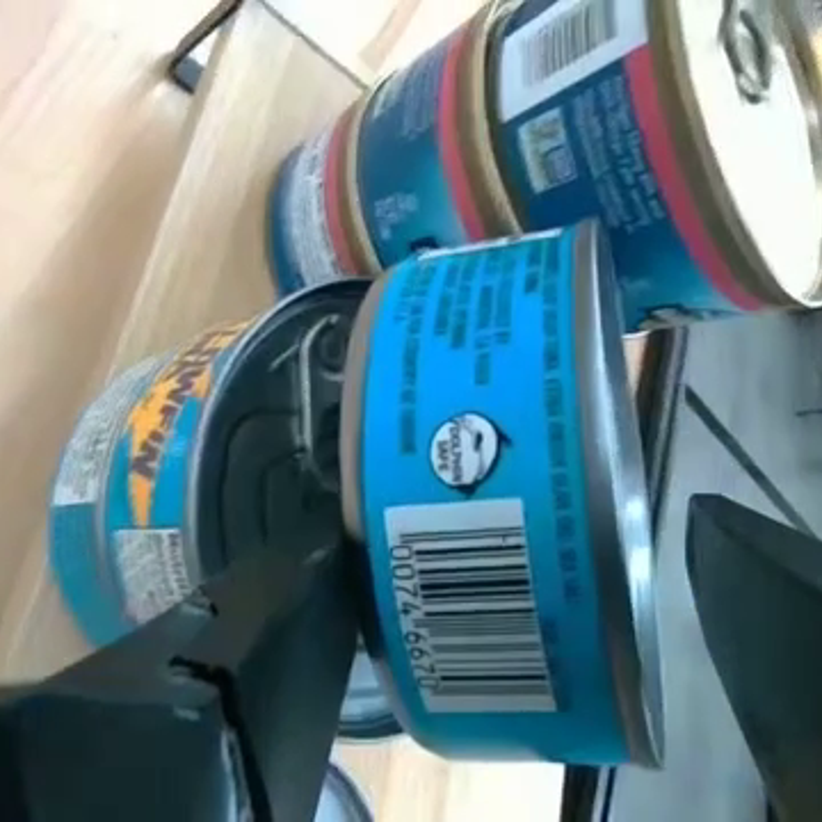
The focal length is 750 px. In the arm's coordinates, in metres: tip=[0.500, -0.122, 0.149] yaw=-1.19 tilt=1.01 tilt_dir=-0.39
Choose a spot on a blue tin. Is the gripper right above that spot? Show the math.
Blue tin: pixel (494, 494)
Spot straight below the gripper: (86, 581)
Offset right in the image: about -0.019 m, ignoring height (the point only appears right of the landing spot because of the viewpoint)
Offset up in the image: about 0.002 m
Image right, in the arm's axes = (cos(yaw), sin(yaw)) = (cos(-1.19), sin(-1.19)) = (0.372, -0.928)
Image up, in the arm's axes = (-sin(yaw), cos(yaw)) = (0.928, 0.372)
Move = offset right * image right + offset up * image up = -0.019 * (0.372, -0.928) + 0.002 * (0.928, 0.372) = (-0.005, 0.018) m
New position = tip + move = (0.500, -0.122) + (-0.005, 0.018) = (0.495, -0.104) m
Distance to move = sqrt((-0.005)^2 + 0.018^2) = 0.019 m
Lined up (within 0.02 m)? 0.019 < 0.02, so yes
